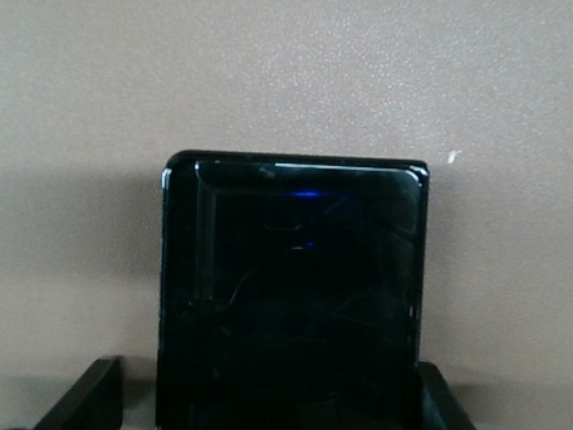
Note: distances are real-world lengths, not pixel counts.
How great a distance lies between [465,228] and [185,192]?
7.7cm

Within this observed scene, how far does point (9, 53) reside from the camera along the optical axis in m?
0.14

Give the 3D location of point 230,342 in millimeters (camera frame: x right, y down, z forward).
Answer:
(-14, 33, 128)

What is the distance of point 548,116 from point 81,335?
146 millimetres

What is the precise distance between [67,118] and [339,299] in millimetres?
90

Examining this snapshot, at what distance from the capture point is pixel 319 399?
12.9 cm

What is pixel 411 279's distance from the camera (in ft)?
0.41

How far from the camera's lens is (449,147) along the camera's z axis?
0.435 feet

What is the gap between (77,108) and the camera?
5.35 inches

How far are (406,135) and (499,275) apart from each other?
0.05 m

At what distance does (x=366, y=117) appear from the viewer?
13.3 centimetres

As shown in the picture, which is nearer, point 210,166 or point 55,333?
point 210,166

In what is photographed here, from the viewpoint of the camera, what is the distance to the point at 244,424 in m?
0.13

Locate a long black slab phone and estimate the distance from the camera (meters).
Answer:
(293, 283), 0.126 meters

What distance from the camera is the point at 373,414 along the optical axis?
0.424ft

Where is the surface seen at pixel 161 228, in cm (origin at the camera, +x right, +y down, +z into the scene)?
(-3.5, 0.4, 13.9)
